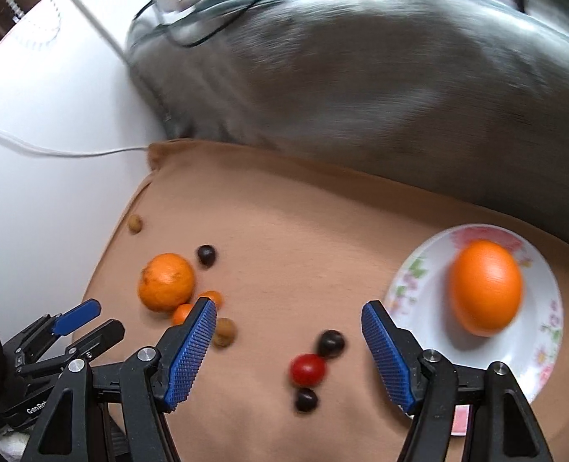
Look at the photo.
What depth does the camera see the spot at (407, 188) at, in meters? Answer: Approx. 0.238 meters
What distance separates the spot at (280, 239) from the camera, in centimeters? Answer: Approx. 27.5 centimeters
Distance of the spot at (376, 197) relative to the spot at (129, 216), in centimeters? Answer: Approx. 38.5 centimeters
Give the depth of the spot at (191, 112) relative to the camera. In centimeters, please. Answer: Approx. 34.0 centimeters
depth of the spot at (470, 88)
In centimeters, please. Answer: Approx. 10.7 centimeters
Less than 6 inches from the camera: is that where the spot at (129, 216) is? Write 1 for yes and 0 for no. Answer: 0
